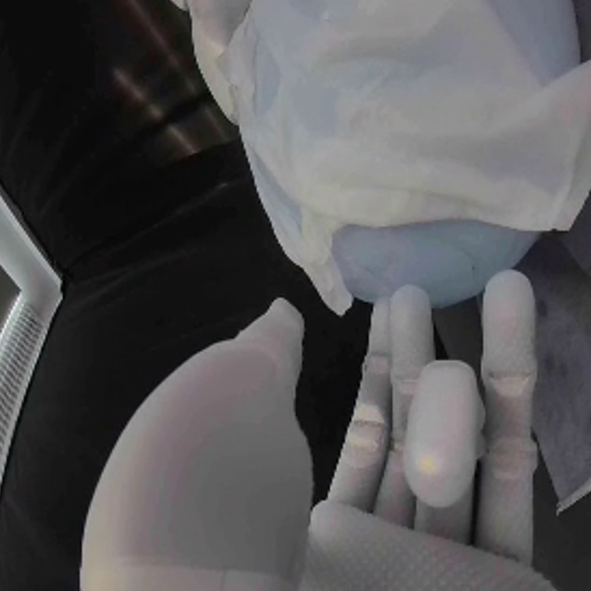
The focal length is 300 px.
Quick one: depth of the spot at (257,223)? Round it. 109 cm
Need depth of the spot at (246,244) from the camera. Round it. 105 cm
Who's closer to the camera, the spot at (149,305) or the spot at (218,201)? the spot at (149,305)
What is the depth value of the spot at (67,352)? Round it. 108 cm
